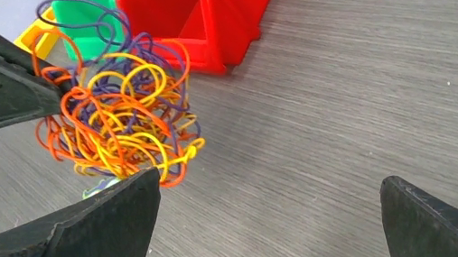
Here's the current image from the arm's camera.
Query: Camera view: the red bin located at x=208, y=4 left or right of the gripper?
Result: left
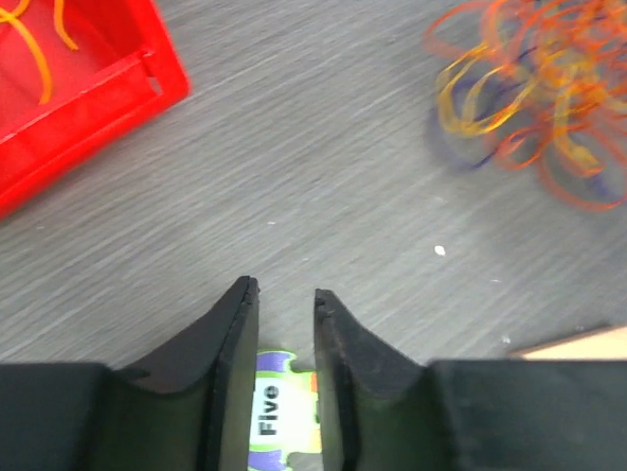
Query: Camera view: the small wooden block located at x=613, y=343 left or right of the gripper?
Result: right
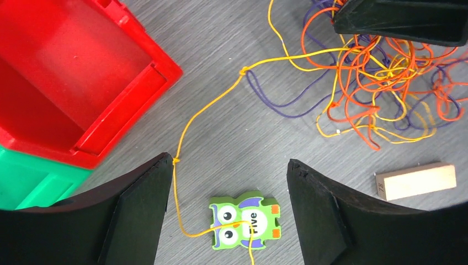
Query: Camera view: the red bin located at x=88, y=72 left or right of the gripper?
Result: left
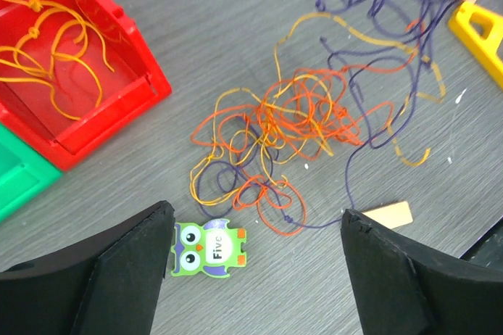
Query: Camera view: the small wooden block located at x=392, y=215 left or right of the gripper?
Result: right
